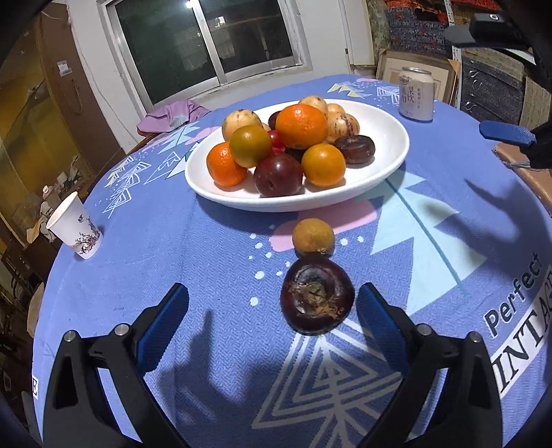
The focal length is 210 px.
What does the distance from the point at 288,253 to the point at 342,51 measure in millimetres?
1574

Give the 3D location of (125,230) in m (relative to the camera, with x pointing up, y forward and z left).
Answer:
(-0.005, 0.240, 0.201)

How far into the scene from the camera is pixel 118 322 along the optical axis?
0.473ft

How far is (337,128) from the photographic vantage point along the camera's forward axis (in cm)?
20.5

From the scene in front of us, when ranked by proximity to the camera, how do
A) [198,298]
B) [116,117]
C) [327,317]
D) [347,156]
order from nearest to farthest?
[327,317]
[198,298]
[347,156]
[116,117]

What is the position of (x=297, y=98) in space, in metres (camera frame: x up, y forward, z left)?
(0.297, 0.422, -0.057)

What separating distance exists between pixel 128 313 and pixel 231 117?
0.710ft

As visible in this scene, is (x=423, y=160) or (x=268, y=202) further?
(x=423, y=160)

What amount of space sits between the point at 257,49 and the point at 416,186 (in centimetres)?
146.8

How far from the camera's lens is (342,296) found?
0.351 feet

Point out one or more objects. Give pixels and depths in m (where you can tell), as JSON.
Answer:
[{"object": "paper cup", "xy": [74, 229]}, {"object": "white oval plate", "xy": [390, 138], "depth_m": 0.200}, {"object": "dark purple mangosteen", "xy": [316, 298], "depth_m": 0.110}, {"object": "small yellow-orange fruit", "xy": [313, 237], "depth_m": 0.136}, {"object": "drink can", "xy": [416, 93], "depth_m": 0.226}]

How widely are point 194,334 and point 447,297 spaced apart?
175mm

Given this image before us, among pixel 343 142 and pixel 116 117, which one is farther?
pixel 116 117

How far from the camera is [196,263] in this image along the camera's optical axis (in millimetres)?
172

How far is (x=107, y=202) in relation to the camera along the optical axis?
335mm

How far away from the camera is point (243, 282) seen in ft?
0.49

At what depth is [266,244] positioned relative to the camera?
0.17 meters

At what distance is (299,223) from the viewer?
14.5 centimetres
